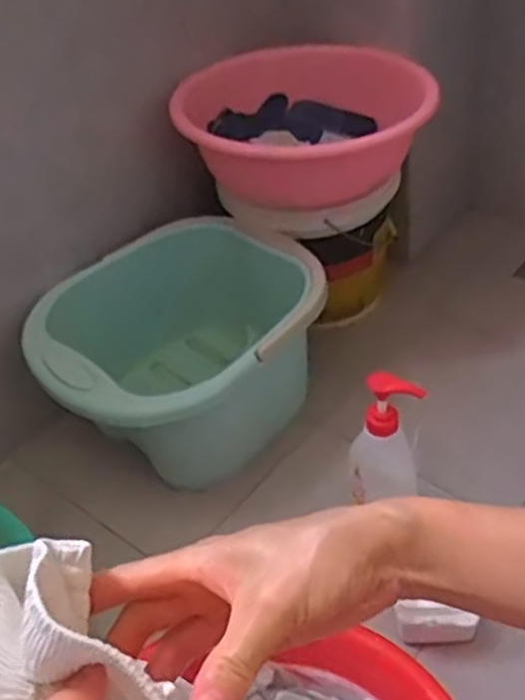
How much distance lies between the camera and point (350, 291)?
3.972 feet

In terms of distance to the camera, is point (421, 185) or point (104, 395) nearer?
point (104, 395)

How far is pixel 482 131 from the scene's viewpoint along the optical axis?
1.367 meters

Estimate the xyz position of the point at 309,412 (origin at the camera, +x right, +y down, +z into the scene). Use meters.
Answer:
(0.069, 0.093, 1.115)

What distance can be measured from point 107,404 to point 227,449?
23.4 cm

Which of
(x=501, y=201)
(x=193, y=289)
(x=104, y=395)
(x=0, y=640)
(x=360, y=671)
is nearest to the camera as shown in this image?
(x=0, y=640)

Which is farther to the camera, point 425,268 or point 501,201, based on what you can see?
point 501,201

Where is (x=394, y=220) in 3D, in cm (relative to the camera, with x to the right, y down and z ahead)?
(20.9, -20.2, 123.5)

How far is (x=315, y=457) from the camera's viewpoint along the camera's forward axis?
1.084 metres

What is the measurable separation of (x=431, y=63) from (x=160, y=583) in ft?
3.834

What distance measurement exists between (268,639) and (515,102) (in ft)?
3.920

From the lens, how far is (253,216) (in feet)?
3.668

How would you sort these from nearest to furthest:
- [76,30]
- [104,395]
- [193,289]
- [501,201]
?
[104,395], [76,30], [193,289], [501,201]

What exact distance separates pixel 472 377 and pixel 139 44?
65.3 cm

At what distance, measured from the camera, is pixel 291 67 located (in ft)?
3.780

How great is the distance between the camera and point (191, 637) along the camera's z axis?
0.388 meters

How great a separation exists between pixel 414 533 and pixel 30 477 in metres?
0.853

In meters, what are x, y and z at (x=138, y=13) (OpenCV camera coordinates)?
(-0.163, -0.443, 1.074)

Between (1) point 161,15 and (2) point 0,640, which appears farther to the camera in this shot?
(1) point 161,15

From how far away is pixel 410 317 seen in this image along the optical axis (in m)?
1.201

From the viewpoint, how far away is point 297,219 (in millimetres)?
1086

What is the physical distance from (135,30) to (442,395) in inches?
25.57

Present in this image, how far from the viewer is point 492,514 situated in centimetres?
34.7
